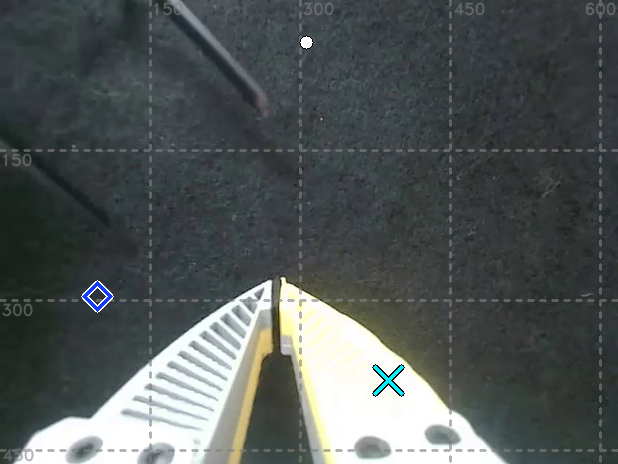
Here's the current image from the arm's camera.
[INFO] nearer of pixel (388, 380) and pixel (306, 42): Pixel (388, 380)
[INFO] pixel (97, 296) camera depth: 5 in
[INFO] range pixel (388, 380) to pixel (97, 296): 4 in
